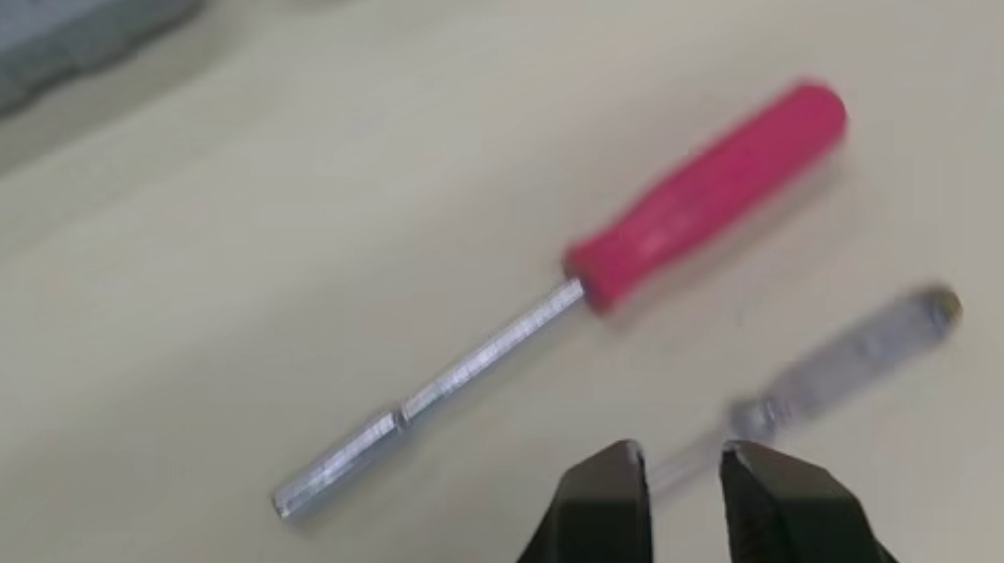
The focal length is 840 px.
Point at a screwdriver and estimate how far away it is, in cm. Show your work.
Position in the image: (775, 147)
Opposite edges: (275, 511), (837, 99)
Span in pixels = √((837 − 275)² + (511 − 99)²) = 697 px
Physical span ≈ 17.0 cm
Distance = focal length × physical span / span in pixels = 840 × 17.0 / 697 = 20.5 cm
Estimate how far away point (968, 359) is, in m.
0.226
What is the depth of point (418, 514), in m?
0.198
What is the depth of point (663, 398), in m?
0.213
